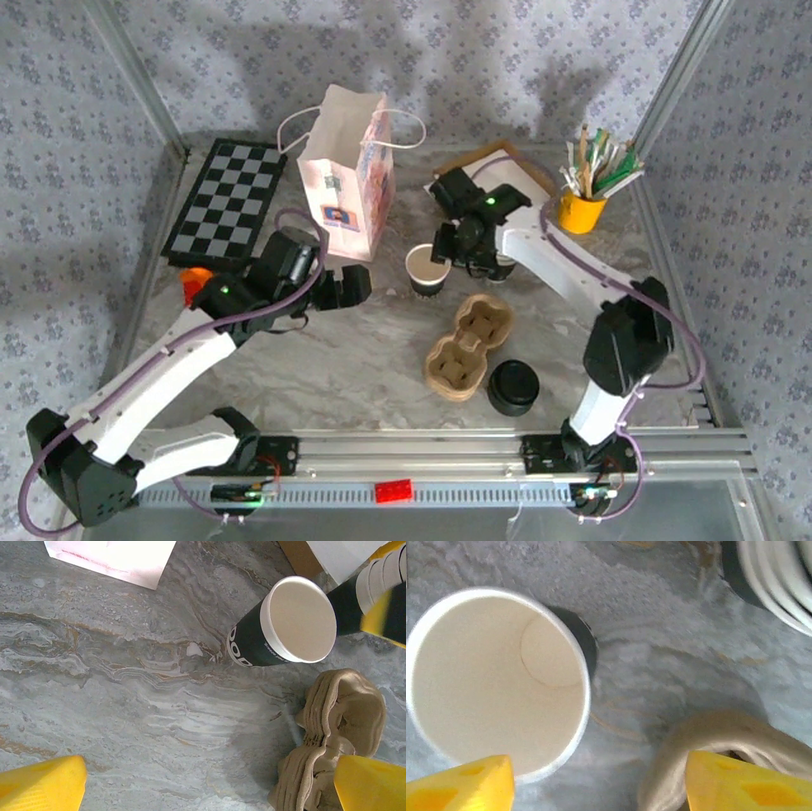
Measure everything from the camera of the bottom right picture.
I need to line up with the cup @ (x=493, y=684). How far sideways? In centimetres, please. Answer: left: 6.4
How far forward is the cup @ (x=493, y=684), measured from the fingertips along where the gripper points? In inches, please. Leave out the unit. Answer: 3.7
